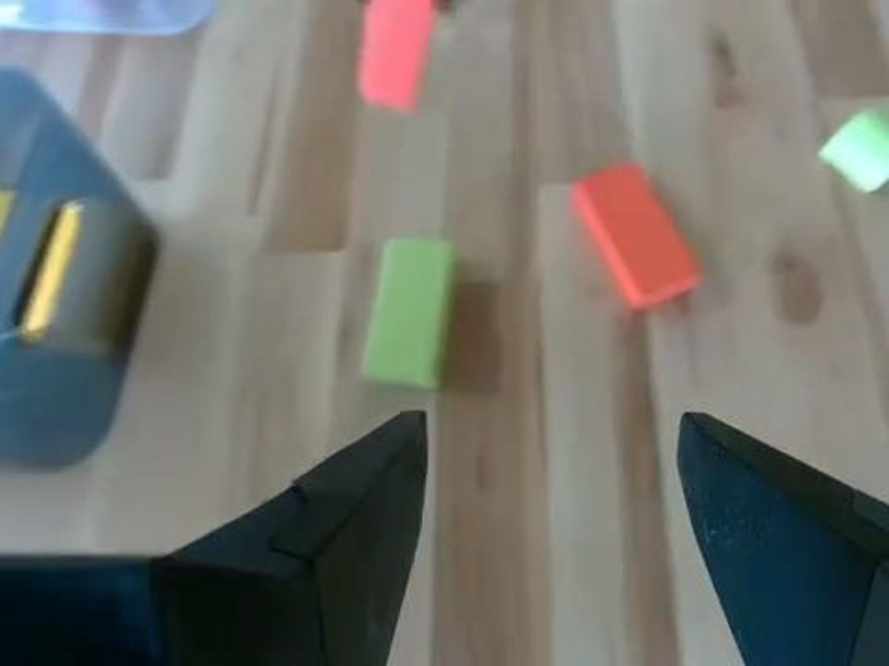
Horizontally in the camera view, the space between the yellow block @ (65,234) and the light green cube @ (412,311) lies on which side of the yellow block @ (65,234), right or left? right
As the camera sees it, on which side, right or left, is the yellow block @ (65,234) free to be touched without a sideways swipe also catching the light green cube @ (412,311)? left
